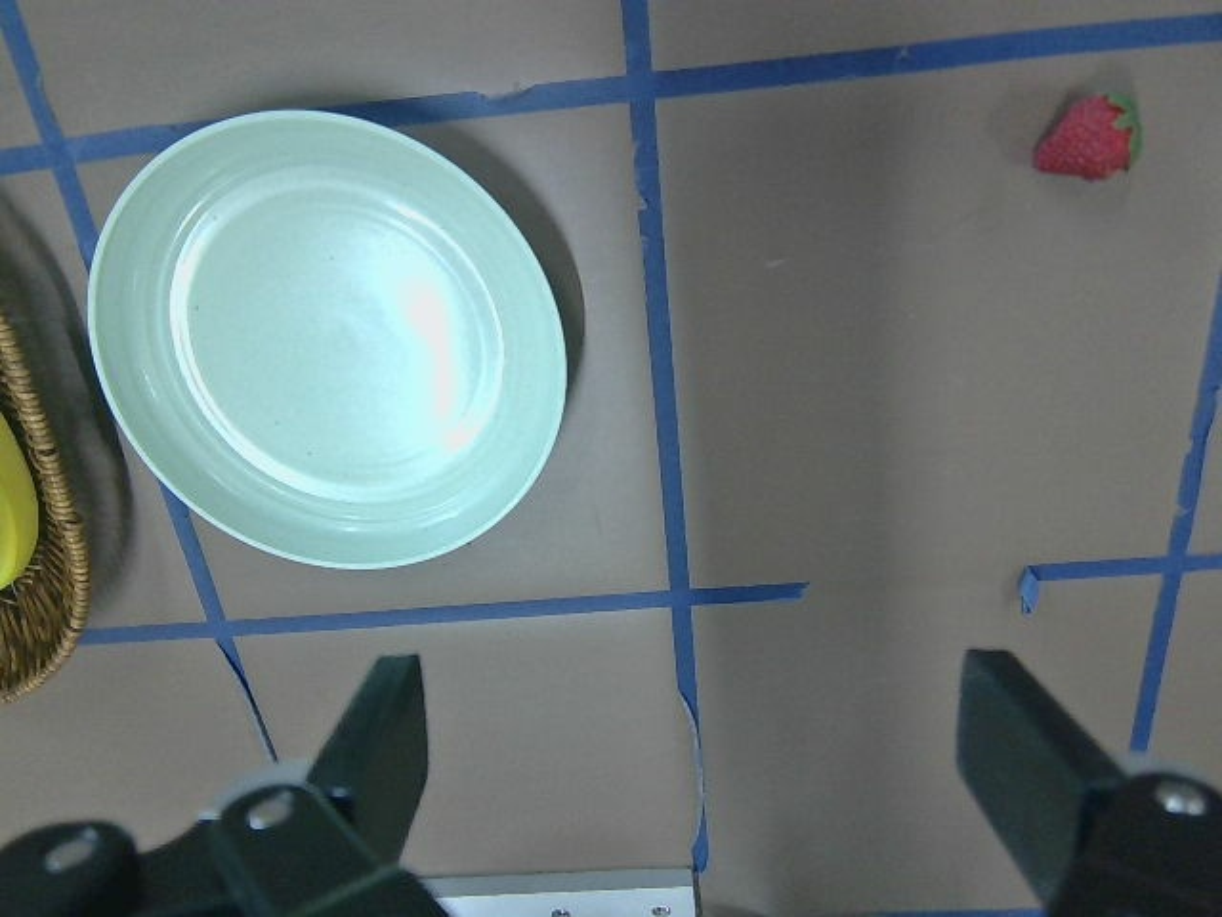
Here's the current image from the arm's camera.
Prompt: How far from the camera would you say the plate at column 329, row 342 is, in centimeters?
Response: It's 38.3 cm away.

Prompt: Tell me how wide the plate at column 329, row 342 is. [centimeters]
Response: About 19.4 cm across.

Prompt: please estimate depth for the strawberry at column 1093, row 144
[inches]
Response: Around 12.6 in.

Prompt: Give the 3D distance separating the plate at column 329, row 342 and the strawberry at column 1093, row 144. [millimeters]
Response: Roughly 309 mm.

